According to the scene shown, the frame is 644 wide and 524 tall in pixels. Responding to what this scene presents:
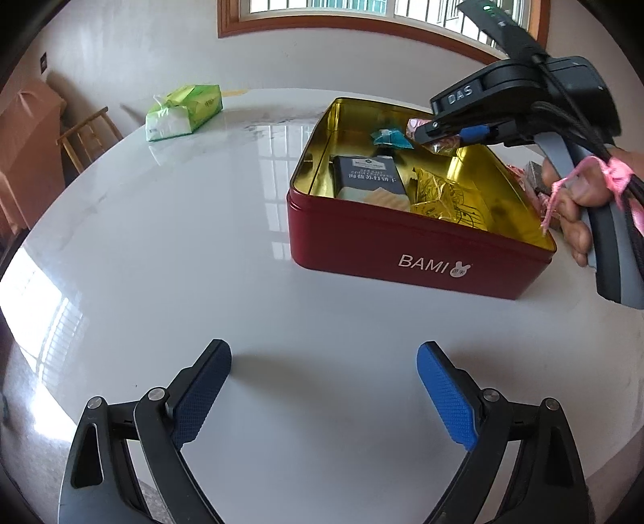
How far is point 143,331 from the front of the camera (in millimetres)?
118

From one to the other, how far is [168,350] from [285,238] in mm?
104

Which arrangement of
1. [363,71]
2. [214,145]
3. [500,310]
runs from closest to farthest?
[500,310]
[214,145]
[363,71]

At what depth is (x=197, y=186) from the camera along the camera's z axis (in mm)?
207

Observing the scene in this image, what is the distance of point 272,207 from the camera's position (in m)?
0.19

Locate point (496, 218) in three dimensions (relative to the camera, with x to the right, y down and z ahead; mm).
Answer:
(166, -52, 192)

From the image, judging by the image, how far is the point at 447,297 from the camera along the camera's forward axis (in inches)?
5.66

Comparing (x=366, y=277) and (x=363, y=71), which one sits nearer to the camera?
(x=366, y=277)

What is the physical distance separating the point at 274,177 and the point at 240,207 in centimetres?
4.9

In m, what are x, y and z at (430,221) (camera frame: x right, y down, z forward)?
(0.051, -0.024, 0.109)

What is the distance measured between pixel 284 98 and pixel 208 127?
0.643 ft

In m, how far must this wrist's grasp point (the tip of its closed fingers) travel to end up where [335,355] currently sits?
0.01

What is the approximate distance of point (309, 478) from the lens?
3.24 inches

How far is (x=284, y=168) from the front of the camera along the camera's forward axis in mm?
225

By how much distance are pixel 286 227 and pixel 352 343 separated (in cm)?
9.4

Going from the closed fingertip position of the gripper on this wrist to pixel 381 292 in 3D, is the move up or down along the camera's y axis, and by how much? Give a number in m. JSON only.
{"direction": "up", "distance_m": 0.023}

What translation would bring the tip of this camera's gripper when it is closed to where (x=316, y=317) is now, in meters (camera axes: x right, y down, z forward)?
(-0.004, -0.010, 0.002)

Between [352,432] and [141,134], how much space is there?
1.850 feet

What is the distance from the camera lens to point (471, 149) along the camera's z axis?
0.767 feet

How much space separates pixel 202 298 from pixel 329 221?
87mm

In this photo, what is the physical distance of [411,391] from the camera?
0.11 m

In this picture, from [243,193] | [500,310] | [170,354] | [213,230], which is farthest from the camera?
[243,193]

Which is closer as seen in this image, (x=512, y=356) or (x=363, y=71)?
(x=512, y=356)

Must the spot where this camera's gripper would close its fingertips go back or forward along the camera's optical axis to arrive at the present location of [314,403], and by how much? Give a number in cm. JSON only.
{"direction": "back", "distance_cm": 2.5}

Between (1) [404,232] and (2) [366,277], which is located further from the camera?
(2) [366,277]

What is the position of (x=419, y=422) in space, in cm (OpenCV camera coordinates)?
(4.7, 7.3, 9.9)

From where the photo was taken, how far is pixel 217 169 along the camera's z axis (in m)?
0.23
